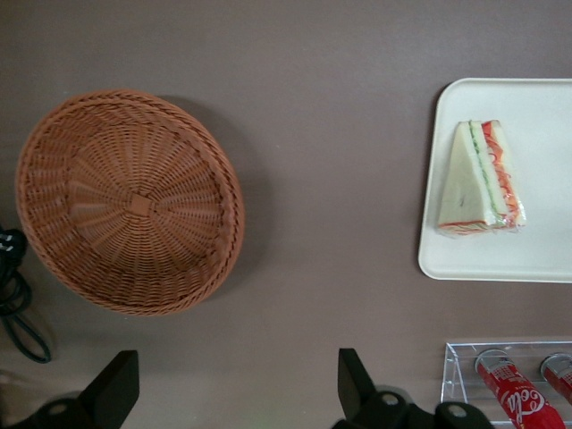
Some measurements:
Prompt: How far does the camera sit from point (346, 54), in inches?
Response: 16.6

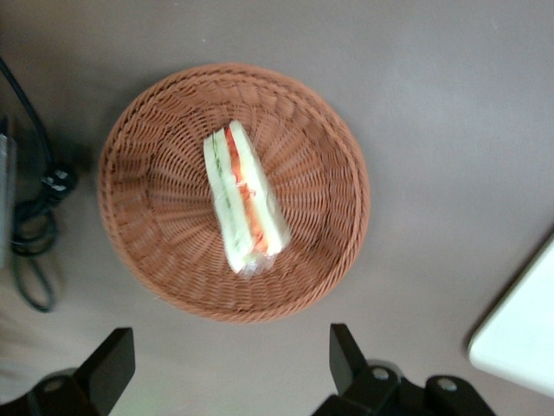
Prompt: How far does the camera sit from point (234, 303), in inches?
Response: 16.5

